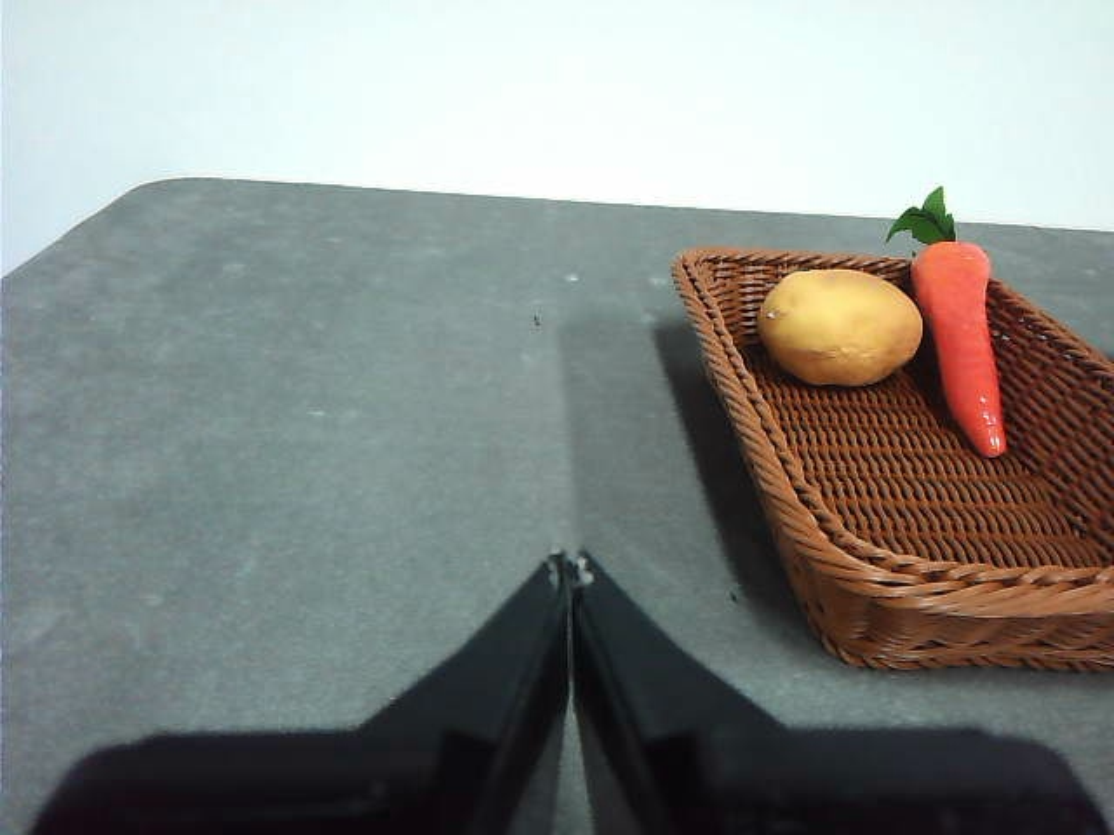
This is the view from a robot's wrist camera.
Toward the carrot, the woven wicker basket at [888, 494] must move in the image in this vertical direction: up.
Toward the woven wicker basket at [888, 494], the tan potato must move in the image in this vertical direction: down.
